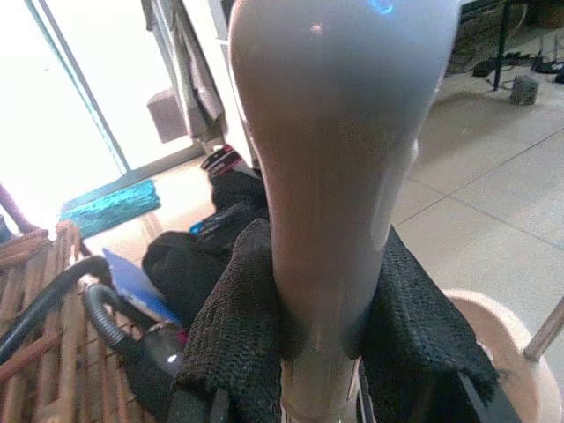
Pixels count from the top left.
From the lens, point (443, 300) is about 6.4 centimetres away.
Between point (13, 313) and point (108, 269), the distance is 17.5 centimetres.
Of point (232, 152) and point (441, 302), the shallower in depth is point (441, 302).
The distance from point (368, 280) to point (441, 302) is 1.4 centimetres.
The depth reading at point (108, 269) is 76.8 centimetres.
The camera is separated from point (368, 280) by 6.2 centimetres.
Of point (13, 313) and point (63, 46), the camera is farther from point (63, 46).
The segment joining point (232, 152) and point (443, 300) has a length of 110.7 centimetres.
